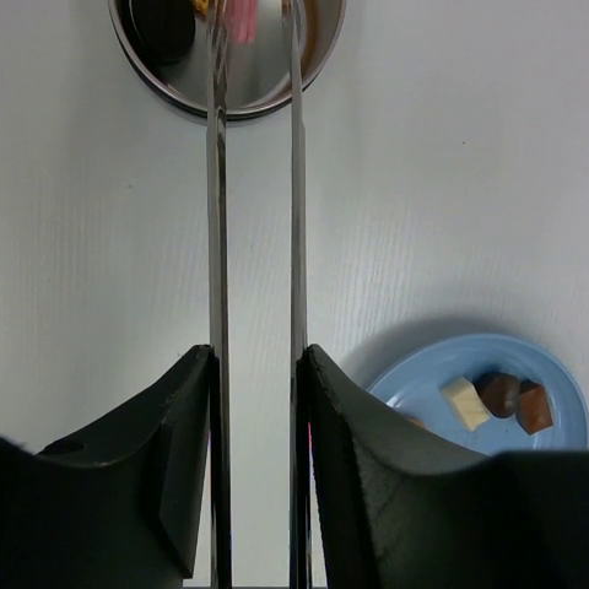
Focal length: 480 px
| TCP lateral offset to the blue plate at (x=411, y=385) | right 12 cm |
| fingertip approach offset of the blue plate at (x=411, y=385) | 10 cm |
